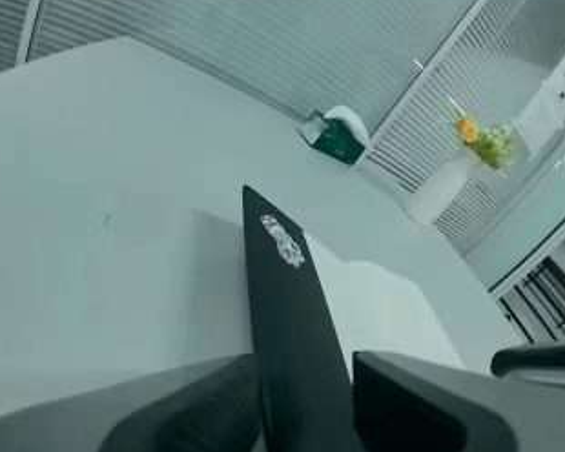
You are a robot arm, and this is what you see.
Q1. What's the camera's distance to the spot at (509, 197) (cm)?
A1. Looks like 122.6 cm.

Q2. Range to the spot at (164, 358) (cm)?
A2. 14.6 cm from the camera.

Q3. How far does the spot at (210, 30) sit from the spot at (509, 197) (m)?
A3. Looks like 1.593 m.

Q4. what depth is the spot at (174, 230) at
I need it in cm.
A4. The camera is 22.1 cm from the spot at (174, 230).

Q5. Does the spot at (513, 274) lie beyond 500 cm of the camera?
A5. No.

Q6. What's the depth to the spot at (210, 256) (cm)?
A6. It's roughly 22.3 cm from the lens.

